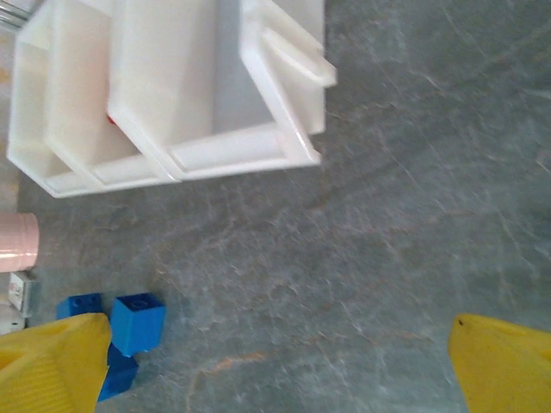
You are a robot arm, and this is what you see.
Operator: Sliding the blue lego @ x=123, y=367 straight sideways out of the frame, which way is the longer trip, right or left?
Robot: right
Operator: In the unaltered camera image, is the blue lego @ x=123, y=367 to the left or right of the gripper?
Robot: left
